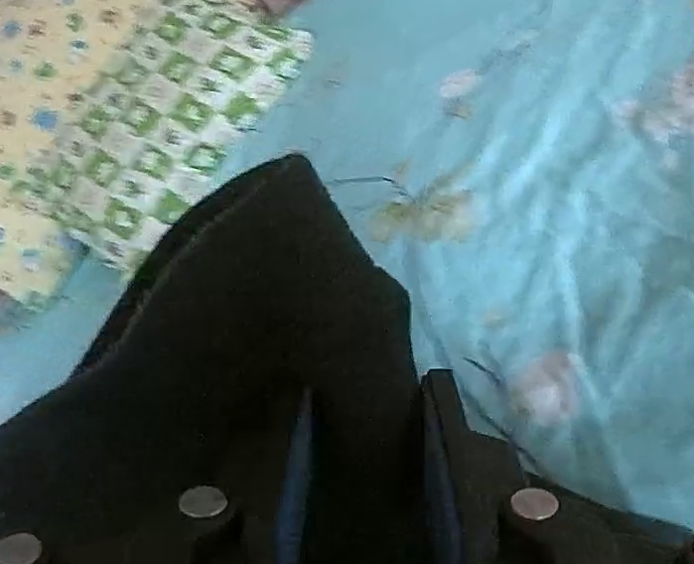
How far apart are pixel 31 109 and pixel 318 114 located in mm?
431

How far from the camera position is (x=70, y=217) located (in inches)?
26.44

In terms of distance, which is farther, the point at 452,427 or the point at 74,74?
the point at 74,74

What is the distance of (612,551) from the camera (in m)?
0.068

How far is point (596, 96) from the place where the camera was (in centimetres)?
27.5

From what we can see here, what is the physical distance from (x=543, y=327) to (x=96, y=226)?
565 millimetres

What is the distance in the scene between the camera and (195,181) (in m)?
0.665

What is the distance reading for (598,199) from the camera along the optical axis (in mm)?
238

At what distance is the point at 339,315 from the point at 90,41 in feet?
2.456

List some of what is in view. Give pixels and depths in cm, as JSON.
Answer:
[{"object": "pants", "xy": [265, 308], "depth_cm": 11.9}]

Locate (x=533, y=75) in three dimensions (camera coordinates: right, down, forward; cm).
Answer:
(10.7, -11.7, 32.4)

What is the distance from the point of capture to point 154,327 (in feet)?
0.394

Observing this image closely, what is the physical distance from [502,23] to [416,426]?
34.7cm

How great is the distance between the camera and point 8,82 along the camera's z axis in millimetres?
696

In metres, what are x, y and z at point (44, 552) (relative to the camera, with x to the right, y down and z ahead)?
(-0.043, 0.040, 0.074)

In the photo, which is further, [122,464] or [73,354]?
[73,354]

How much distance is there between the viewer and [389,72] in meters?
0.462

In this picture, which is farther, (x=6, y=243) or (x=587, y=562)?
(x=6, y=243)
